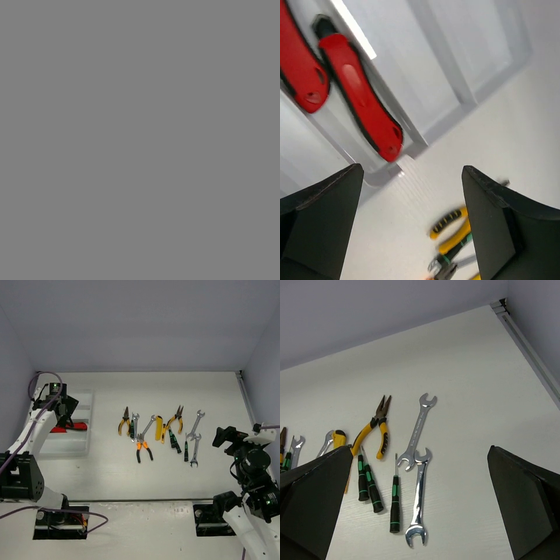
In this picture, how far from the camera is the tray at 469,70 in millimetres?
312 mm, roughly.

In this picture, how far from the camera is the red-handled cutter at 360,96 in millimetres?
237 mm, roughly.

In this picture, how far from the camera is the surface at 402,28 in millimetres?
259 mm, roughly.

